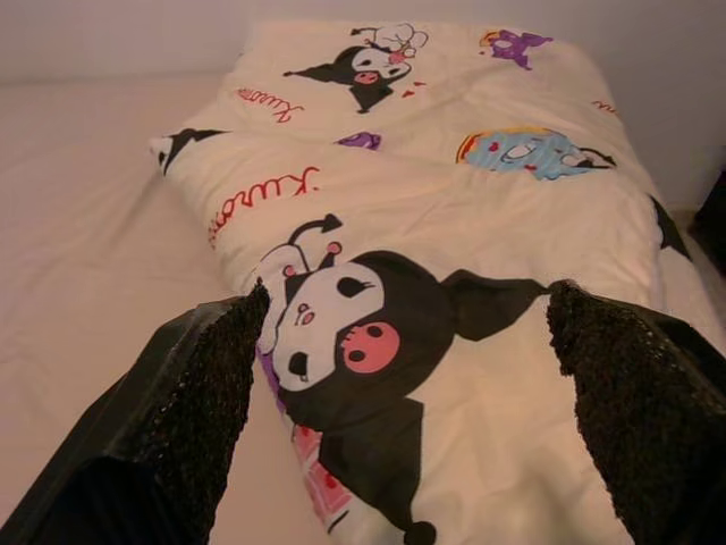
The photo places the point at (190,49) at a depth of 0.911 m.
The photo places the point at (458,409) at a depth of 0.267 m.
The photo places the point at (327,212) at a depth of 0.397 m.
The photo places the point at (163,48) at a depth of 0.914 m.
The photo places the point at (67,32) at a depth of 0.912 m.
The photo places the point at (472,471) at a depth of 0.246 m.
The point at (81,435) is at a depth of 0.061 m.
